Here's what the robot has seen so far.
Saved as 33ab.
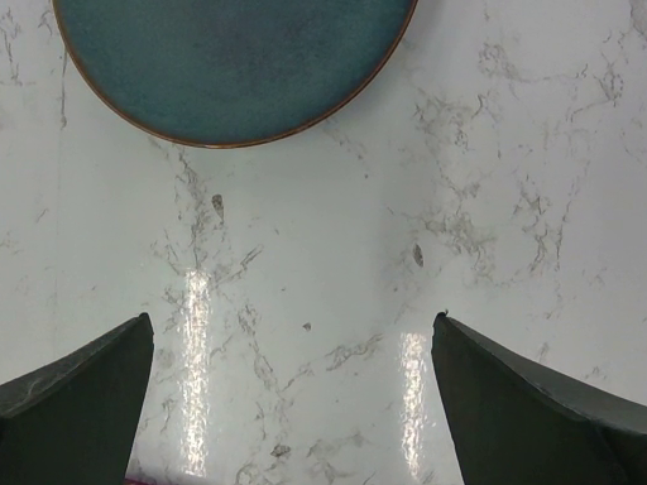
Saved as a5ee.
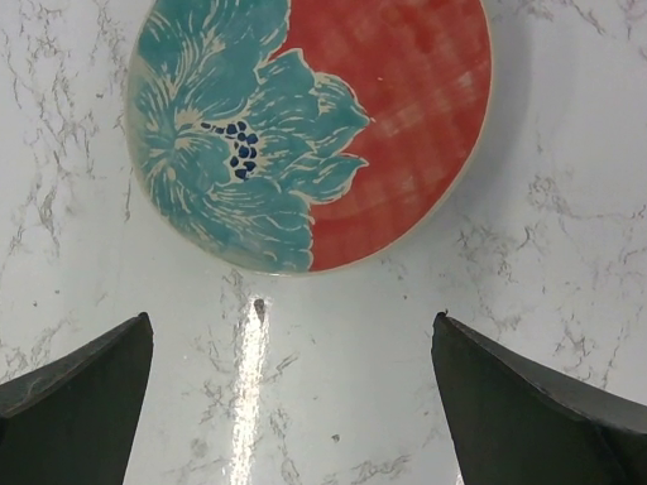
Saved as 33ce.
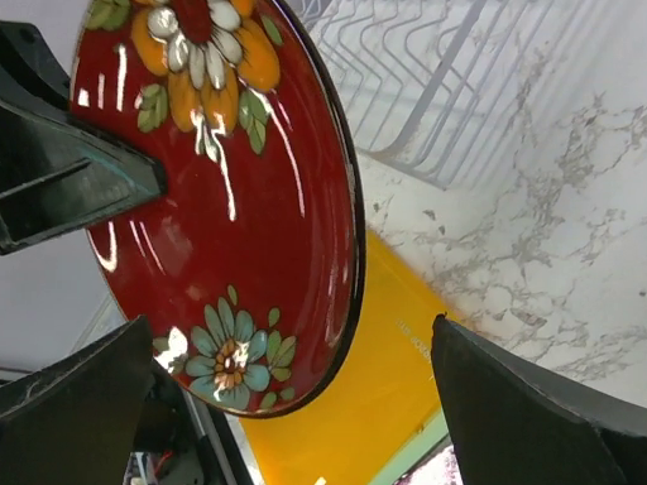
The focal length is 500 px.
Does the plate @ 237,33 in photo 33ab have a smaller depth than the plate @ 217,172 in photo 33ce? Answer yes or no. No.
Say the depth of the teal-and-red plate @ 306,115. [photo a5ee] Around 291 mm.
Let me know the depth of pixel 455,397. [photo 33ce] Around 127 mm.
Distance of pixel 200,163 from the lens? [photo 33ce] Around 173 mm.
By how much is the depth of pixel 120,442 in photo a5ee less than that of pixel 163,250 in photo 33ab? 196 mm.
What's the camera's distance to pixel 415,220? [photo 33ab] Around 301 mm.
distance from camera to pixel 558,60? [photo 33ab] Around 294 mm.
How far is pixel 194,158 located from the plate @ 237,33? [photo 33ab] Around 79 mm.
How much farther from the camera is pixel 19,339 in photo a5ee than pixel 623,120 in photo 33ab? 77 mm.
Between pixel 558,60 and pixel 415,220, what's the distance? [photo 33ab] Around 121 mm.
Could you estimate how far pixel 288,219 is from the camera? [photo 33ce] Around 146 mm.
